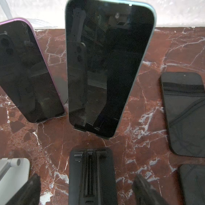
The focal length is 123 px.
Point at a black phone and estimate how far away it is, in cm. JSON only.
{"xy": [189, 113], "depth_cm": 21.1}
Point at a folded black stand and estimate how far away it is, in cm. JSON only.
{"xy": [92, 179], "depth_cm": 14.6}
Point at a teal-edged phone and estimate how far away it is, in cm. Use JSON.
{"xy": [105, 66], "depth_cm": 11.5}
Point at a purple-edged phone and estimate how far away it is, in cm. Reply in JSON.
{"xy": [15, 69], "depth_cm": 15.8}
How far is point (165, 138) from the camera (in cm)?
20.5
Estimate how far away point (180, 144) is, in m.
0.20
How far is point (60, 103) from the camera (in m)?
0.21
